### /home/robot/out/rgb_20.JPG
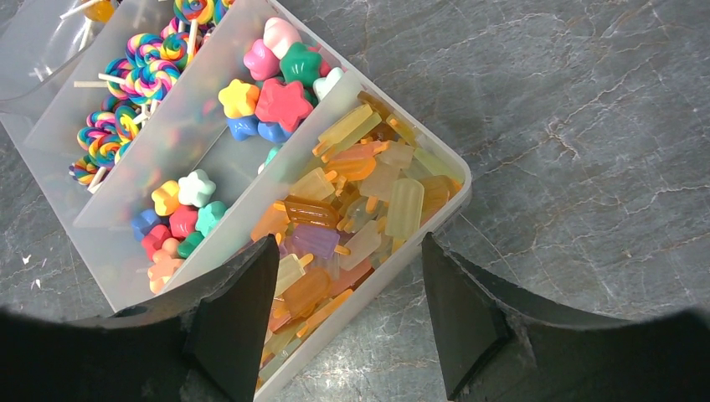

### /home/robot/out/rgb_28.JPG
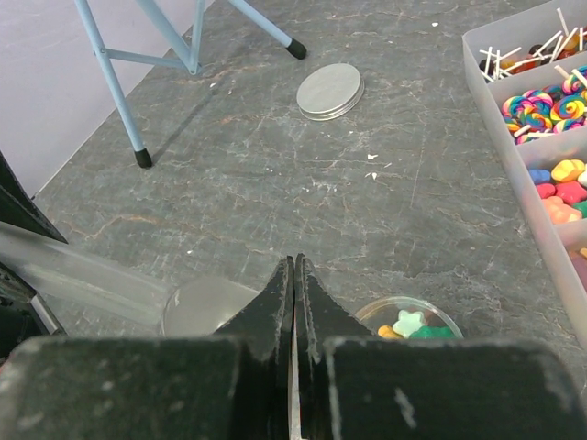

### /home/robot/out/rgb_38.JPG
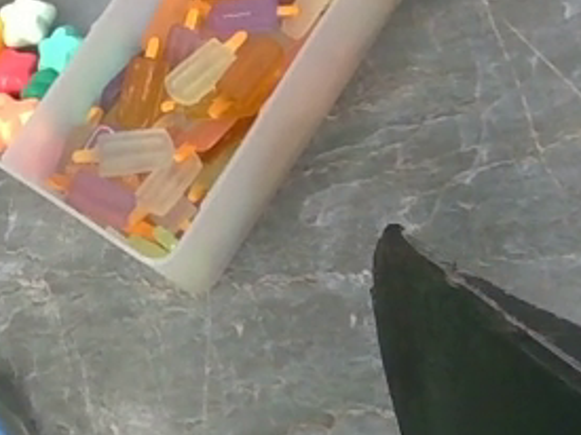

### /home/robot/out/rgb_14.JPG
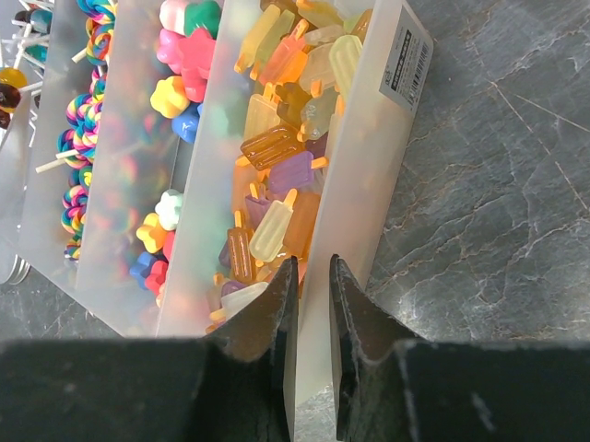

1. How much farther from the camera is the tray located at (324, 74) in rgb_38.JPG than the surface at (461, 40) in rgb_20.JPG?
12.4 cm
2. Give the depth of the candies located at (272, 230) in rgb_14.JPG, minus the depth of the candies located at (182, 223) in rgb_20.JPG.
-4.7 cm
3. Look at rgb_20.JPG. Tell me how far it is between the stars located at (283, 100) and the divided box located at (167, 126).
7.0 cm
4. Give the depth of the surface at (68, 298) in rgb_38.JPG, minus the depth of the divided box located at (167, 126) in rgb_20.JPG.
14.1 cm
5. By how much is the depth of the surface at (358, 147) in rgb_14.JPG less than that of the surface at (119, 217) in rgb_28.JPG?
39.0 cm
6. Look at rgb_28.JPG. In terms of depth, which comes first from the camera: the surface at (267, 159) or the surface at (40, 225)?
the surface at (40, 225)
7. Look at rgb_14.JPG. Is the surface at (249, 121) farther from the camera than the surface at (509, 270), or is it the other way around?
the surface at (249, 121)
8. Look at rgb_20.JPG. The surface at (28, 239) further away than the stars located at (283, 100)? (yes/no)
yes
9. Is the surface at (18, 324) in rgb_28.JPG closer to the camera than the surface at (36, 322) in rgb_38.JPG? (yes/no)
no
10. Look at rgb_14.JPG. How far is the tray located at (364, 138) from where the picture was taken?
14.6 cm
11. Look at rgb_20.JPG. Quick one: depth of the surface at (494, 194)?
18.3 cm
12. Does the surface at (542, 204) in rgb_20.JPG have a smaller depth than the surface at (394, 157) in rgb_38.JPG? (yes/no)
yes
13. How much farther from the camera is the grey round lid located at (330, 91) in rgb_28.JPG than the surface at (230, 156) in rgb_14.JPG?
28.9 cm
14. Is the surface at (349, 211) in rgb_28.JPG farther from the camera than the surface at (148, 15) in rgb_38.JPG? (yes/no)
yes
